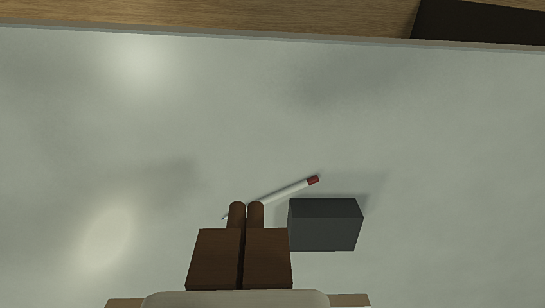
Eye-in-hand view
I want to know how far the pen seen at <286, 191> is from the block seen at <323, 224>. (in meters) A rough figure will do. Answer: I'd say 0.05 meters.
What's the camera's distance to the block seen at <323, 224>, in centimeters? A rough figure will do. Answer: Maybe 28 centimeters.
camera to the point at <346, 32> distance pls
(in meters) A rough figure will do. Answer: Roughly 0.94 meters.
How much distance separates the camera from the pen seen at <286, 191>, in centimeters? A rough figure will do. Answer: About 28 centimeters from the camera.
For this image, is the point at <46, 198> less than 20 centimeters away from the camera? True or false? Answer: False
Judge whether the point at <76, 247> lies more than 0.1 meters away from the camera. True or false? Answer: True
